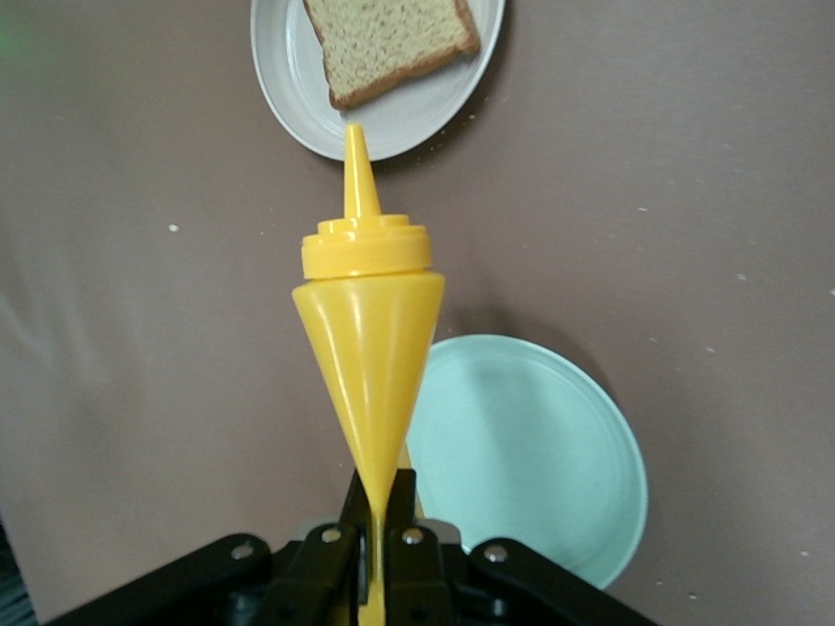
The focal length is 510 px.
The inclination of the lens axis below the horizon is 64°.
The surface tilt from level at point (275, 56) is 32°.
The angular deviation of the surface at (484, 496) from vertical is 87°.
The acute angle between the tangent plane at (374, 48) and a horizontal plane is 7°.
